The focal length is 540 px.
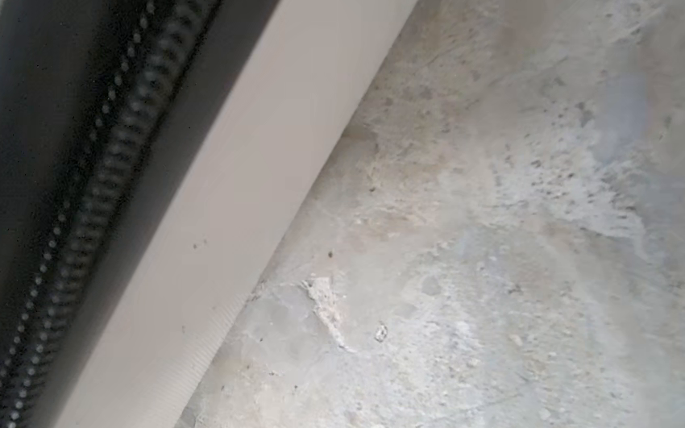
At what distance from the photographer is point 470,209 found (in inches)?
6.43

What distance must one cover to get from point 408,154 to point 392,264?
0.031 m

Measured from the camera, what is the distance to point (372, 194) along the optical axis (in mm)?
171

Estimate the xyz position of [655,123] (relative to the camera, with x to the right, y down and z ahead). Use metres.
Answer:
(0.073, -0.019, 0.151)

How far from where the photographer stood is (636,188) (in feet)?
0.498

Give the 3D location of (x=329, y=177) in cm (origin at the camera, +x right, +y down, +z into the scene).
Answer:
(-0.6, -1.0, 17.6)

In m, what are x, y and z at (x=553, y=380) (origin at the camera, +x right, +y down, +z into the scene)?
(0.054, 0.042, 0.157)

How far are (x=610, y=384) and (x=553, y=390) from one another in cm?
1.3

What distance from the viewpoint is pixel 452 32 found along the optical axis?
0.164 meters

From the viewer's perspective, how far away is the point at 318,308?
0.177 m

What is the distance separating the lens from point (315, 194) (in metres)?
0.177

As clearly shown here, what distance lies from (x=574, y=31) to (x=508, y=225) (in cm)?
4.8

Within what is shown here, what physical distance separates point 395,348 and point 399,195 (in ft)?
0.142

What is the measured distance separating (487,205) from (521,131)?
20mm

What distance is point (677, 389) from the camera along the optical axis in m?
0.149

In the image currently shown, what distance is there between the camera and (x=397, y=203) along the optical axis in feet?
0.554

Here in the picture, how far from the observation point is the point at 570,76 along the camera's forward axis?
0.511ft
